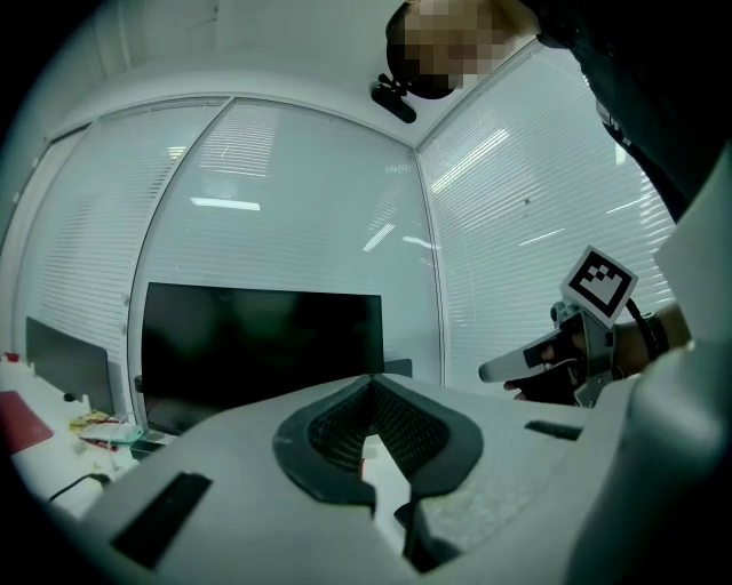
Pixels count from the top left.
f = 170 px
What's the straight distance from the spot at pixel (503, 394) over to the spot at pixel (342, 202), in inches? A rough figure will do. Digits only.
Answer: 40
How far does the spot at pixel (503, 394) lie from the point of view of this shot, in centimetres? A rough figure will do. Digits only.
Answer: 49
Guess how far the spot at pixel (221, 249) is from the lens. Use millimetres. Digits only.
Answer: 463
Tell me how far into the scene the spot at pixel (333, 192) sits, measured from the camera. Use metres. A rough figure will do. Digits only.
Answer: 0.68
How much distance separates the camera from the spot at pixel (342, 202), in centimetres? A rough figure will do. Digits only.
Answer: 69
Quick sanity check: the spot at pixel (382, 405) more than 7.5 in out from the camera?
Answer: No
